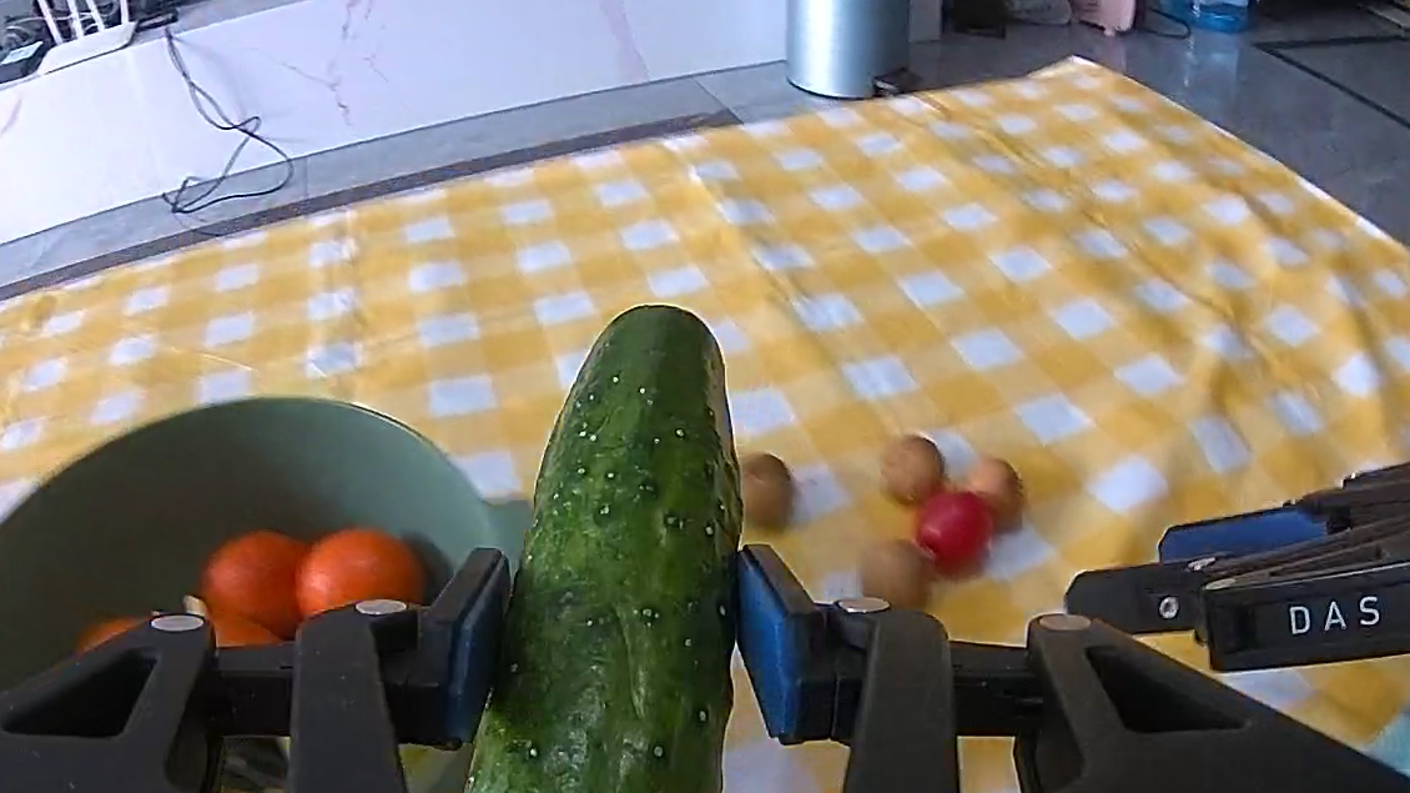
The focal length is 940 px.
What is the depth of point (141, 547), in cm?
31.5
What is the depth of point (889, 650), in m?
0.091
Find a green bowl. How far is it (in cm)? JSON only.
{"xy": [0, 572], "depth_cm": 26.7}
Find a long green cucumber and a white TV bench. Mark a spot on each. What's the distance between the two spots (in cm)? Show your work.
Long green cucumber: at (630, 572), depth ≈ 12.9 cm
White TV bench: at (374, 35), depth ≈ 163.3 cm
Gap in the image plane ≈ 77.4 cm
Depth gap = 163.3 - 12.9 = 150.4 cm
Total distance = √(gap in the image plane² + depth gap²) = √(77.4² + 150.4²) = 169.1 cm
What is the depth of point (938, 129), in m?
0.645
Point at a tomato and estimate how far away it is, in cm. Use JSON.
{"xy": [955, 525], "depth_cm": 32.7}
